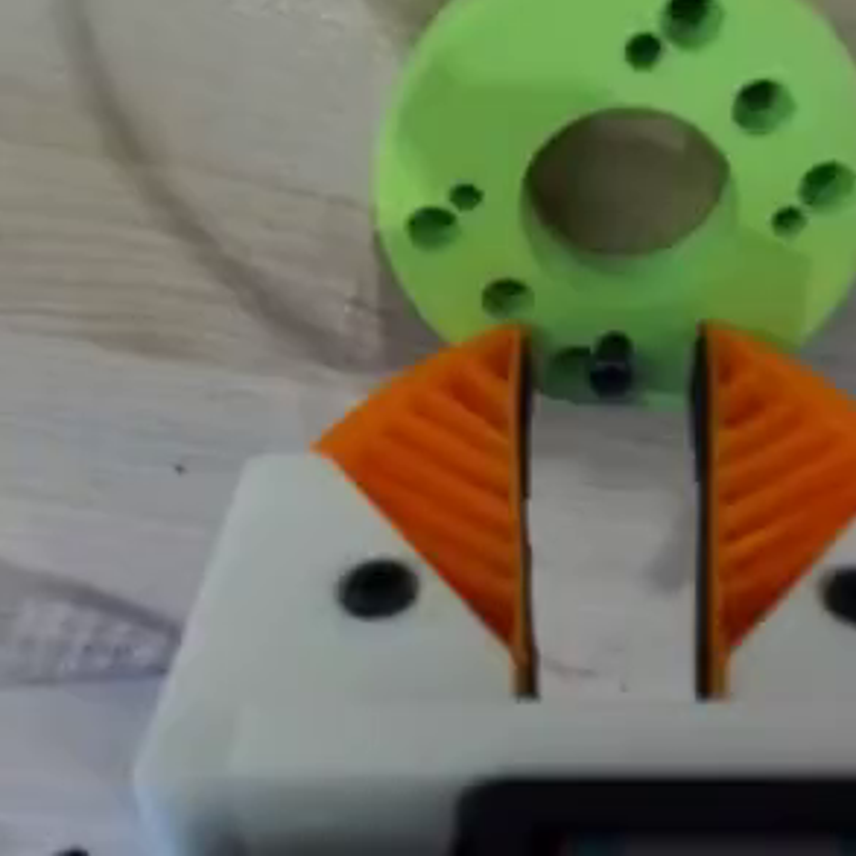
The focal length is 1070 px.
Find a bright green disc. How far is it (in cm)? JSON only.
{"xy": [626, 18], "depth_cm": 17.1}
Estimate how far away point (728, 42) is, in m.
0.172
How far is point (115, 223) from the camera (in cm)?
21.1
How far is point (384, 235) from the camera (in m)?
0.191
